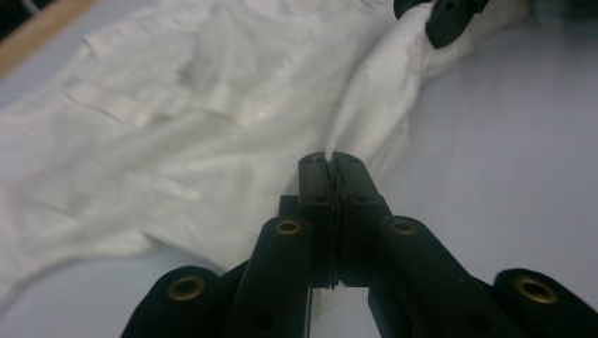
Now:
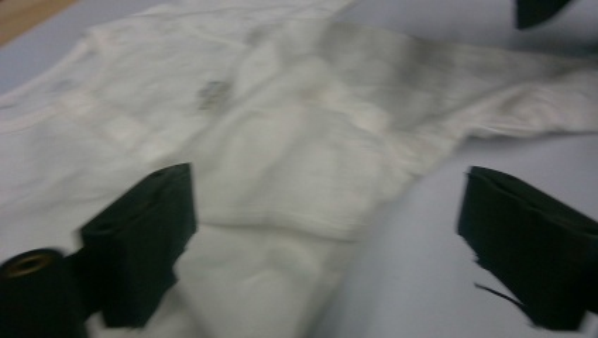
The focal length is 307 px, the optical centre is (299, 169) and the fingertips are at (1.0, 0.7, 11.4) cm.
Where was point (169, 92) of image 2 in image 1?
[154, 74]
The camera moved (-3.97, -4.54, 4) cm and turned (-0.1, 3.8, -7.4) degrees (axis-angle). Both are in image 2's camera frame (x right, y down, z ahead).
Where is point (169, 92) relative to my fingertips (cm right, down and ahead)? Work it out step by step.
In image 1: (154, 74)
Lens distortion: small
Corrected for the turn = (154, 74) rotated by (0.1, -3.8, 7.4) degrees = (142, 50)
Parallax in y = 50 - 92 = -42 px
Pixels from centre = 50 - 169 = -119 px
Depth = (focal length × move down - pixels from centre × move ahead) / parallax = (307 × (-4.54) - (-119) × 4) / (-42) = (-1393.78 - (-476)) / (-42) = -917.78 / (-42) = 21.9 cm
Right of the camera = (x - centre x) × depth / focal length = (169 - 299) × 21.9 / 307 = -9.3 cm
Down from the camera = (y - centre y) × depth / focal length = (92 - 169) × 21.9 / 307 = -5.5 cm
Offset = (right, down, depth) - fingertips = (-9.3, -5.5, 21.9) - (1.0, 0.7, 11.4) = (-10.3, -6.2, 10.5) cm
Would closing now pinch that exact spot? no
